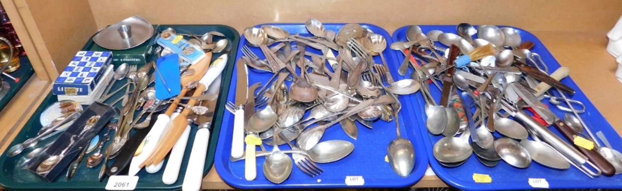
How far apart, point to point, are the blue and white checkered box at column 82, row 73 and the knife at column 183, row 138?
Answer: 266 mm
Tell me how far into the scene the knife at column 183, row 138 sits, measured from the camera.
Answer: 753 mm
depth from camera for the metal tongs at column 552, row 140
Answer: 775 mm
Guess how far the spoon bowl at column 545, row 155 is from the lens.
Answer: 761 mm
